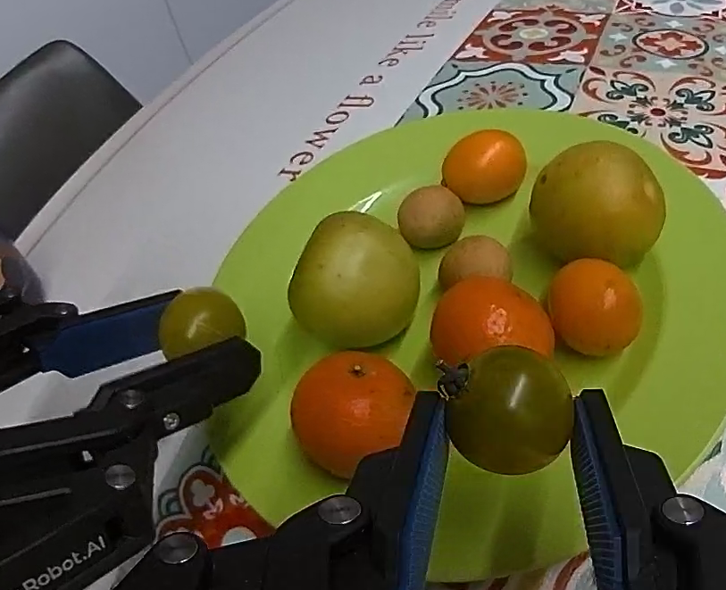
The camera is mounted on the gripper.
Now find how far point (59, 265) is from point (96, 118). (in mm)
202
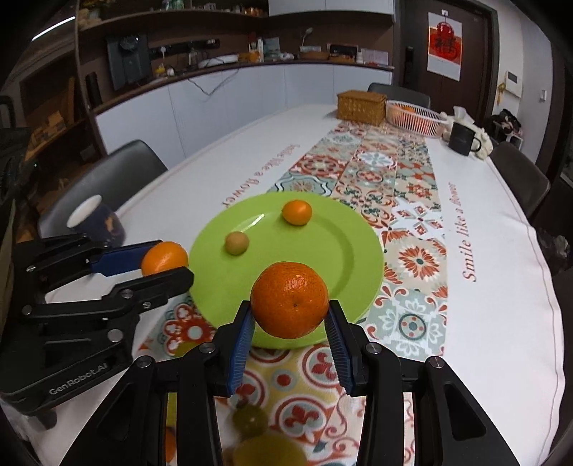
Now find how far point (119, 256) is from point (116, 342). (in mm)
78
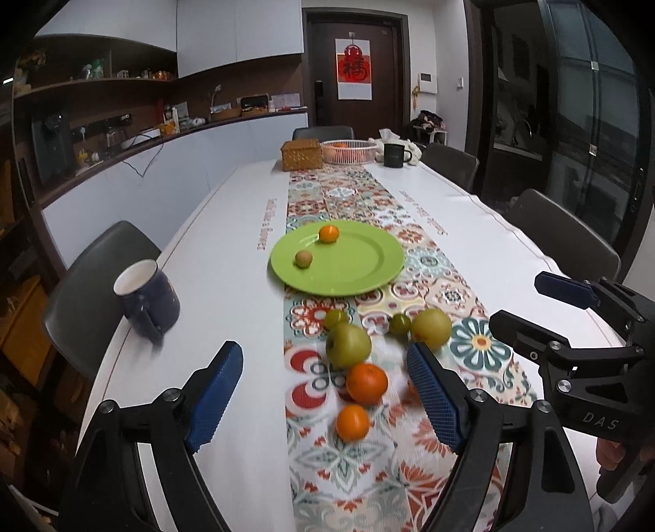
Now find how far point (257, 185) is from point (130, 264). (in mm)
502
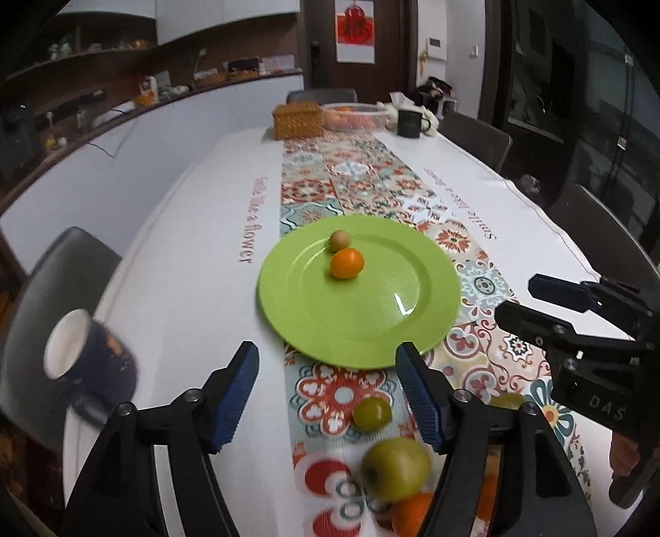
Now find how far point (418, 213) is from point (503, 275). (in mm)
168
